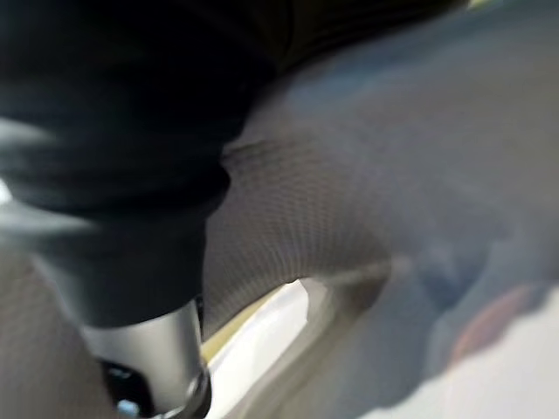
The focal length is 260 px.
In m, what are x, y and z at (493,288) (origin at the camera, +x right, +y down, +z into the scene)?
(0.071, 0.022, 0.084)

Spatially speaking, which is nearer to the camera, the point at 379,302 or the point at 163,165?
the point at 163,165

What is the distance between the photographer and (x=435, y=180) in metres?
0.070

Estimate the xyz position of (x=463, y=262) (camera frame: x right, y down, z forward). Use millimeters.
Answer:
(62, 14, 86)

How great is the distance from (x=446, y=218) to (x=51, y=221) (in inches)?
3.68

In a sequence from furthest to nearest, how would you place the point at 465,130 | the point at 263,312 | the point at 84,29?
1. the point at 263,312
2. the point at 465,130
3. the point at 84,29

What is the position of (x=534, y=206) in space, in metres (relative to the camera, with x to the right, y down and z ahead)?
(0.073, -0.004, 0.073)

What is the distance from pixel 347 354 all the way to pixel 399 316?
0.077 ft

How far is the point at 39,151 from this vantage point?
3.1cm

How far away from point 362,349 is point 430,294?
0.100 feet

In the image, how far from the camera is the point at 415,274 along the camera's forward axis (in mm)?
91

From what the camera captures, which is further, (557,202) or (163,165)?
(557,202)

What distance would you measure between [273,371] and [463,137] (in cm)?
10.2

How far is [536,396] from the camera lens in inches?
2.62

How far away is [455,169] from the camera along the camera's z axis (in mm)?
69

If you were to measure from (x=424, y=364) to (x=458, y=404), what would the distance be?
0.054ft

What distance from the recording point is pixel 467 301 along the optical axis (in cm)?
8.6

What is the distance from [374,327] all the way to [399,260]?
1.04 inches

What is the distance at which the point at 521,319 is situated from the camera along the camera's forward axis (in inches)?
2.82

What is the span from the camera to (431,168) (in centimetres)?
6.8

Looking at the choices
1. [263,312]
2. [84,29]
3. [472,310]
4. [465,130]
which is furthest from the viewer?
[263,312]

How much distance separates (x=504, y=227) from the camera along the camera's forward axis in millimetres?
78

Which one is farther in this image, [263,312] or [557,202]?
[263,312]
